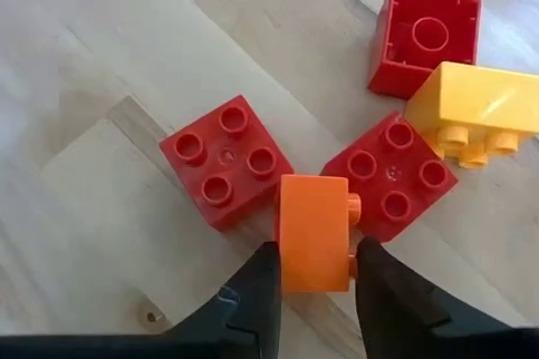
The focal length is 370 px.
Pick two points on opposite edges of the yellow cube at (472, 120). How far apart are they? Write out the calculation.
True size ≈ 3.6 cm
Edges: (466, 168), (480, 67)
Size in pixels = √((480 - 466)² + (168 - 67)²) = 102 px
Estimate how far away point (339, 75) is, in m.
0.14
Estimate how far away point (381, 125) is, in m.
0.12
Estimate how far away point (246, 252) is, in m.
0.13
